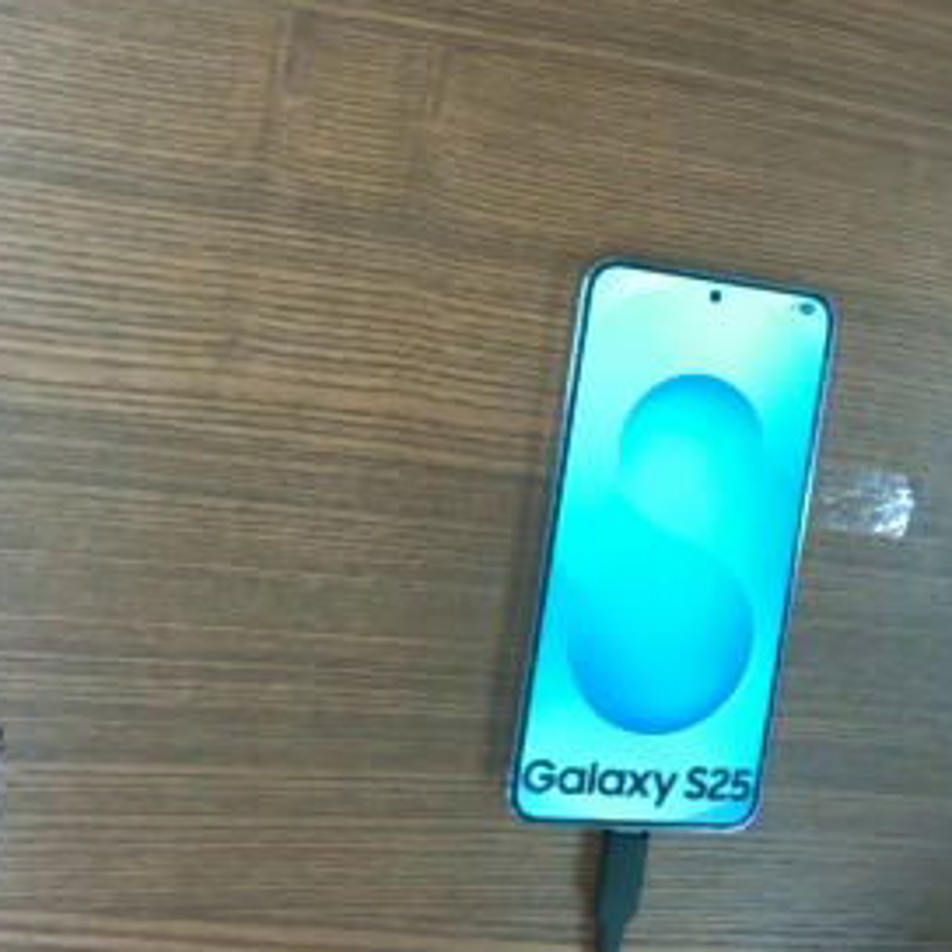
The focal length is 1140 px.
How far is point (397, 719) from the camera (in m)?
0.287
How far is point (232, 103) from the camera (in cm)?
26.9
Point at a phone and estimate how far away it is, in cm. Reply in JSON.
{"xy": [698, 344], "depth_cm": 29.4}
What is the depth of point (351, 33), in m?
0.275
